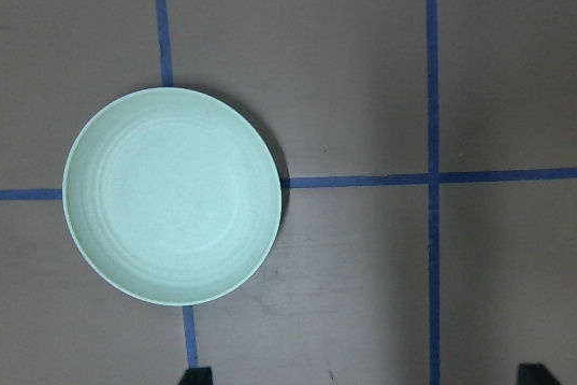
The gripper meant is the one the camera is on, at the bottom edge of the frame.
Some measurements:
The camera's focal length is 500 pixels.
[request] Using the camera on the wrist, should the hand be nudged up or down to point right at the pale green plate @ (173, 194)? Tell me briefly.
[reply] Needs to go up.
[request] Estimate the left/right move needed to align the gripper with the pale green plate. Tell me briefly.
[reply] Around 15.5 cm to the left.
